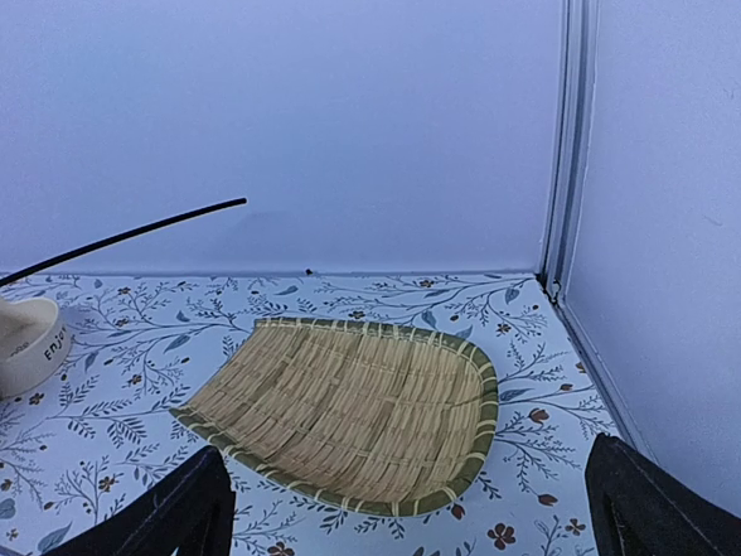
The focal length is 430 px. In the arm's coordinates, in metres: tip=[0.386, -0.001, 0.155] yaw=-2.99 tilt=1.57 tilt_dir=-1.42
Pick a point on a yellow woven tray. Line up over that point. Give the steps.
Yellow woven tray: at (353, 412)
Going straight down, the gripper lands: below the image
Gap right in the image ≈ -0.038 m
Gap up in the image ≈ 0.153 m
Image right, in the arm's axes = (cos(yaw), sin(yaw)) = (cos(-2.99), sin(-2.99)) = (-0.989, -0.151)
Image up, in the arm's axes = (-sin(yaw), cos(yaw)) = (0.151, -0.989)
Move = gap right * image right + gap up * image up = -0.038 * (-0.989, -0.151) + 0.153 * (0.151, -0.989) = (0.061, -0.146) m
Goal = tip + move = (0.386, -0.001) + (0.061, -0.146) = (0.447, -0.147) m
Distance to move = sqrt(0.061^2 + (-0.146)^2) = 0.158 m
Already lined up (within 0.02 m)? 0.158 >= 0.02, so no
